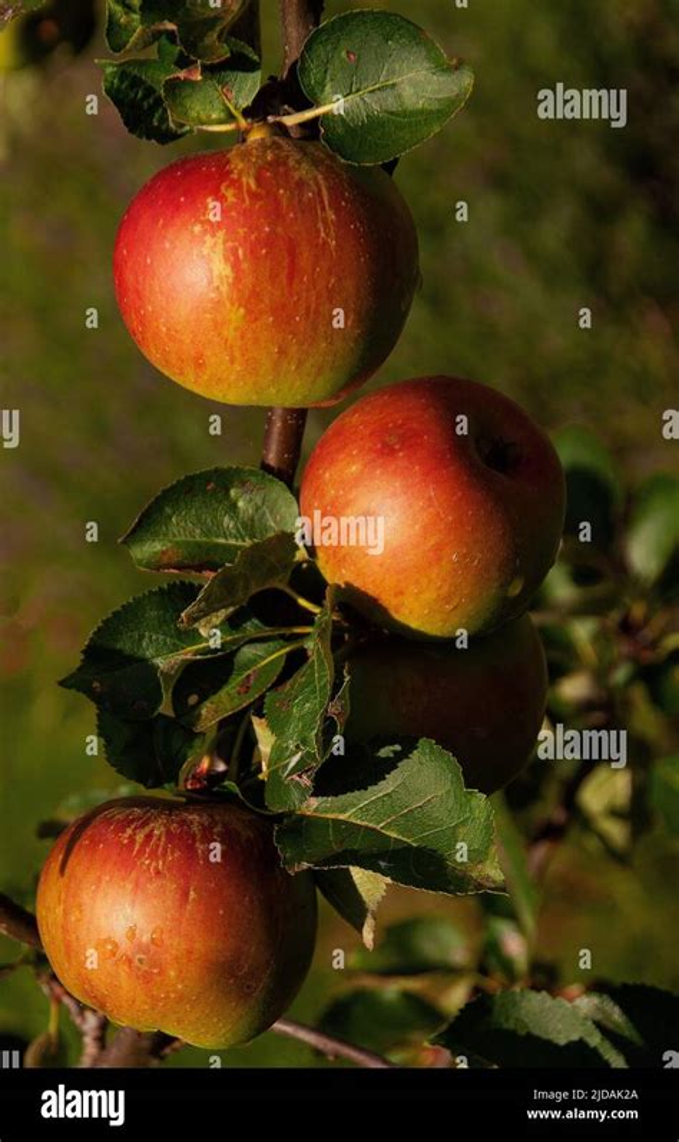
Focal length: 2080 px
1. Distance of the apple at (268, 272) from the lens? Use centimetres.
54.0 centimetres from the camera.
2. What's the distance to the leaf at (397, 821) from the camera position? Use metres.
It's 0.531 metres away.
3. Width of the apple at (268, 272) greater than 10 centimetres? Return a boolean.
False
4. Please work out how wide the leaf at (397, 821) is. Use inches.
1.3 inches or so.
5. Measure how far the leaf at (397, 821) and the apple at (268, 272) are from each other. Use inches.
Looks like 5.7 inches.
